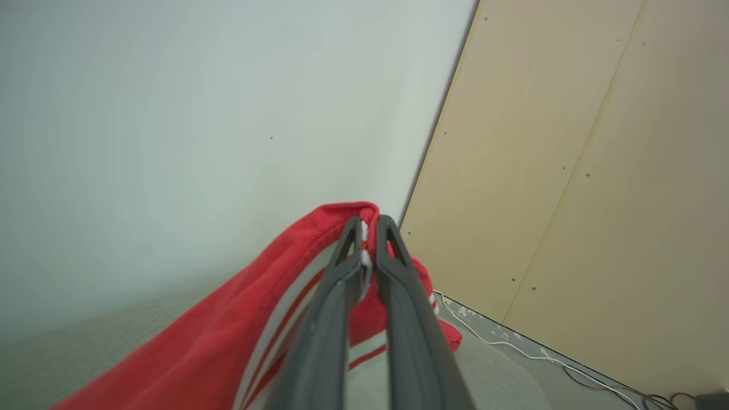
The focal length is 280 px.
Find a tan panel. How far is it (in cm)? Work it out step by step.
Pixel: (569, 143)
Edges: (441, 112), (576, 163)
Size in the image = sqrt((576 - 441)^2 + (163 - 112)^2) = 144 px
Physical size ≈ 41.2 cm
Distance = focal length * physical size / size in the image = 280 * 41.2 / 144 = 80.1 cm
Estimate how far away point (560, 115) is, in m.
0.771
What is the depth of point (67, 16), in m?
0.258
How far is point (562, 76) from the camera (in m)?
0.764
